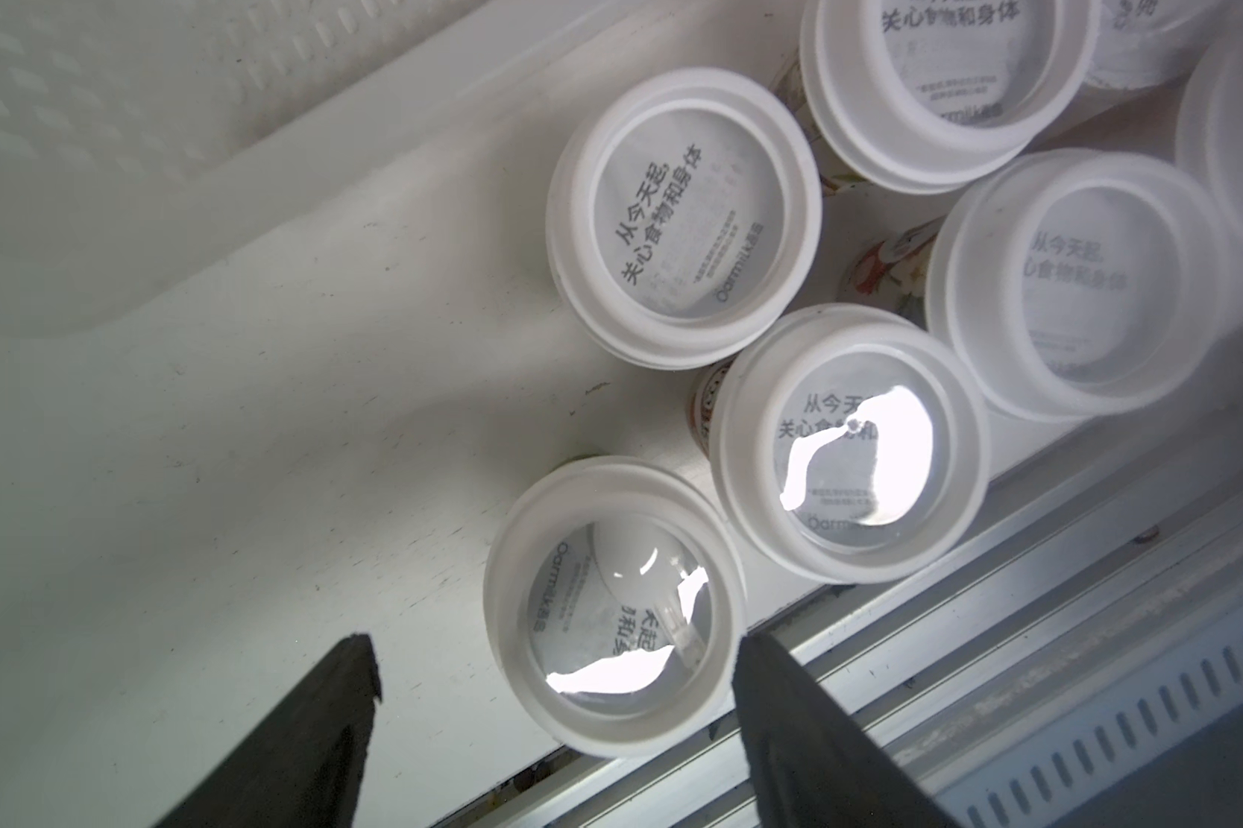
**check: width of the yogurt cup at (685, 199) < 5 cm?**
no

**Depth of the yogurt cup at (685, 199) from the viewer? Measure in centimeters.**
13.5

